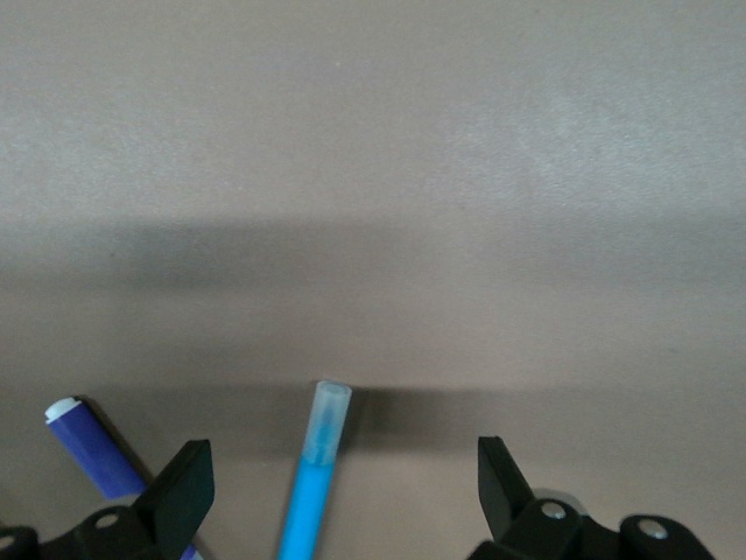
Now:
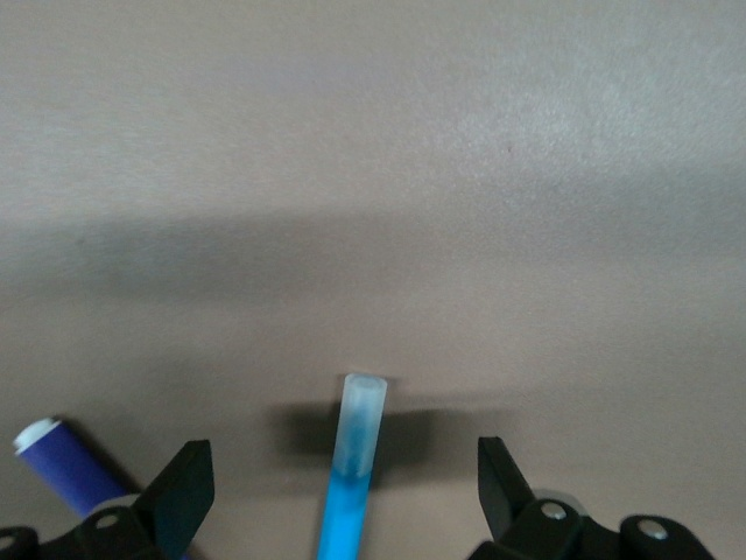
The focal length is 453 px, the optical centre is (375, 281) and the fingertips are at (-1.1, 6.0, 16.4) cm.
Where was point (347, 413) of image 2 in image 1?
[316, 413]
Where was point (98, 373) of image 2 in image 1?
[116, 363]
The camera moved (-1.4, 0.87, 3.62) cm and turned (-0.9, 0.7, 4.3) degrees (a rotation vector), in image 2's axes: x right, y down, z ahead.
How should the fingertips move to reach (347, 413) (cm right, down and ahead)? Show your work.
Match in image 1: (316, 413)
Lens distortion: small
With the camera's turn undone = (316, 413) rotated by (0.9, -0.7, -4.3) degrees = (320, 410)
Disparity in x = 320 - 347 = -27 px
Pixels from centre = 320 - 375 = -55 px
Depth = (focal length * move right - pixels from centre * move ahead) / disparity = (453 * (-1.4) - (-55) * 3.62) / (-27) = (-634.2 - (-199.1)) / (-27) = -435.1 / (-27) = 16.1 cm
Right of the camera = (x - centre x) * depth / focal length = (347 - 375) * 16.1 / 453 = -1.0 cm
Down from the camera = (y - centre y) * depth / focal length = (413 - 281) * 16.1 / 453 = 4.7 cm
Offset = (right, down, depth) - fingertips = (-1.0, 4.7, 16.1) - (-1.1, 6.0, 16.4) = (0.1, -1.3, -0.3) cm
Is that point where the fingertips would close? maybe
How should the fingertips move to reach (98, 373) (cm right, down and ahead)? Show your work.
Match in image 1: (116, 363)
Lens distortion: small
With the camera's turn undone = (116, 363) rotated by (0.9, -0.7, -4.3) degrees = (116, 376)
Disparity in x = 116 - 98 = 18 px
Pixels from centre = 116 - 375 = -259 px
Depth = (focal length * move right - pixels from centre * move ahead) / disparity = (453 * (-1.4) - (-259) * 3.62) / 18 = (-634.2 - (-937.58)) / 18 = 303.38 / 18 = 16.9 cm
Right of the camera: about -10.5 cm
Down from the camera: about 3.5 cm
Offset = (right, down, depth) - fingertips = (-10.5, 3.5, 16.9) - (-1.1, 6.0, 16.4) = (-9.4, -2.5, 0.5) cm
Is that point where the fingertips would close? no
